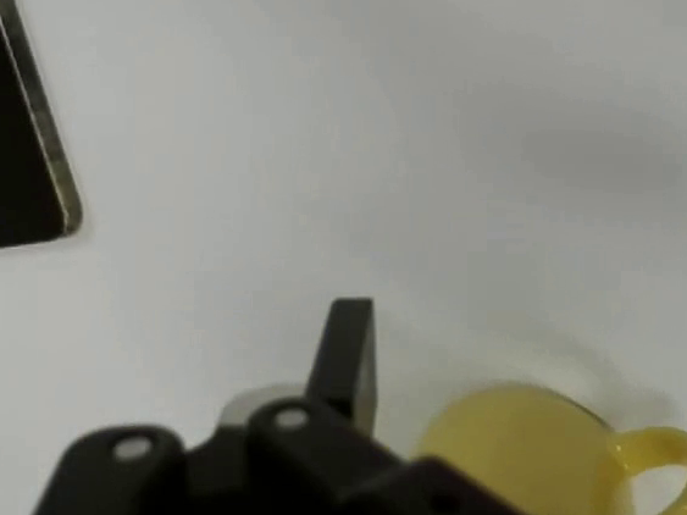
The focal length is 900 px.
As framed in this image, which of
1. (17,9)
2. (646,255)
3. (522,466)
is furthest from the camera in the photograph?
(17,9)

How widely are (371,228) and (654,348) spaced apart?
11.4cm

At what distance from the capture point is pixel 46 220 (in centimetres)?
36.9

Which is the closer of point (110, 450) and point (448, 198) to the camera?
point (110, 450)

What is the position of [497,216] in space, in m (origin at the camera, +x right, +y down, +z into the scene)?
(0.056, -0.015, 0.320)

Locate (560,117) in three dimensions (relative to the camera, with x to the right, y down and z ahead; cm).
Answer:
(7.5, -4.8, 30.1)

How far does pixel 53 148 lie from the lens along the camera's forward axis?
360mm

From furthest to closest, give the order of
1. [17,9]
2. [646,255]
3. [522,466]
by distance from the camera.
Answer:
[17,9], [646,255], [522,466]

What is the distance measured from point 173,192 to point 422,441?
0.137 metres

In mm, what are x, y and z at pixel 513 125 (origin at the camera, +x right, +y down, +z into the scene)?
(59, -46, 306)

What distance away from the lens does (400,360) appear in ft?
1.158

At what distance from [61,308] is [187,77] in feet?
0.387

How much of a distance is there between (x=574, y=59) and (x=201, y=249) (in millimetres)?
161

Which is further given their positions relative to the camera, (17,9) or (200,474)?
(17,9)

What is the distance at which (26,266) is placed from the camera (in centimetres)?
38.7

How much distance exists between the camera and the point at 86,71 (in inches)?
13.63

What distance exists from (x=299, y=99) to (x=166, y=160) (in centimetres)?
6.0

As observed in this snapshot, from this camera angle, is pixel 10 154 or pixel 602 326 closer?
pixel 602 326

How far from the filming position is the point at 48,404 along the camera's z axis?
0.410 m

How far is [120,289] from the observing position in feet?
1.240

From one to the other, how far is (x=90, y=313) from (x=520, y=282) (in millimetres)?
179

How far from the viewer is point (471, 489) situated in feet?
0.310

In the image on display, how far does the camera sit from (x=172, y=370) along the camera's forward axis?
0.385 metres
